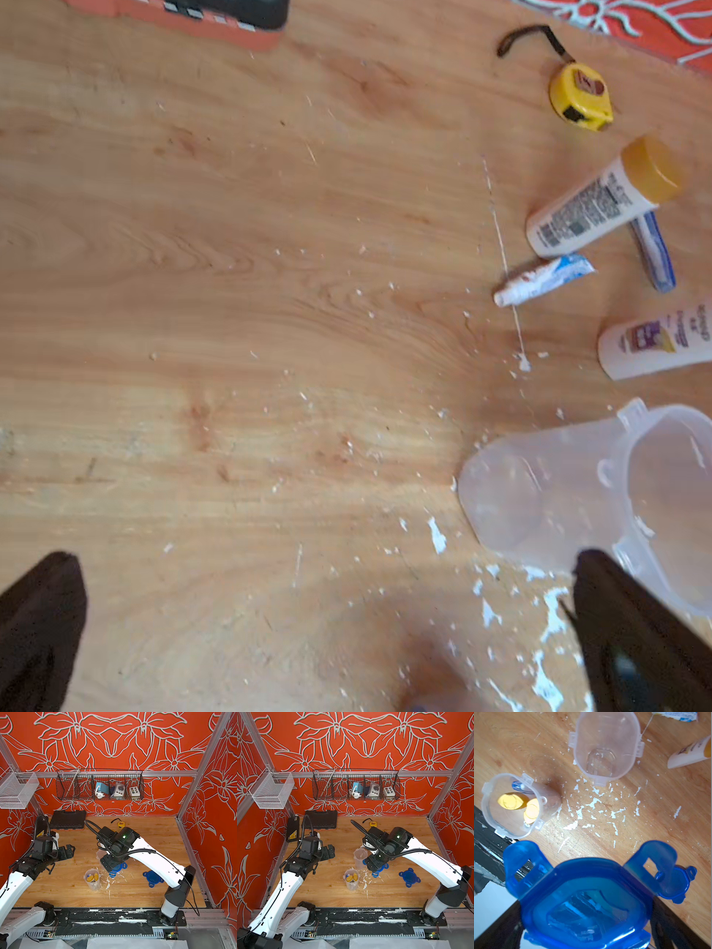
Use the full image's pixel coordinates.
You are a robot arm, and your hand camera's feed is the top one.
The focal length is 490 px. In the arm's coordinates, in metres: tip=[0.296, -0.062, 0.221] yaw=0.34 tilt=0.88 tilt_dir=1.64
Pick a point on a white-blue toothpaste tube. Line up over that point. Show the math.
White-blue toothpaste tube: at (543, 278)
Going straight down, the gripper lands at: (210, 526)
Error right in the image ≈ 0.241 m
Error up in the image ≈ 0.165 m
Image right, in the arm's axes = (cos(yaw), sin(yaw)) = (cos(0.34), sin(0.34)) = (0.943, 0.333)
Image up, in the arm's axes = (-sin(yaw), cos(yaw)) = (-0.333, 0.943)
Move = error right × image right + error up × image up = 0.241 × (0.943, 0.333) + 0.165 × (-0.333, 0.943) = (0.172, 0.236) m
New position = tip + move = (0.296, -0.062) + (0.172, 0.236) = (0.468, 0.174) m
Length of the move = √(0.172² + 0.236²) = 0.292 m
Lined up before moving (within 0.02 m)? 0.292 ≥ 0.02, so no
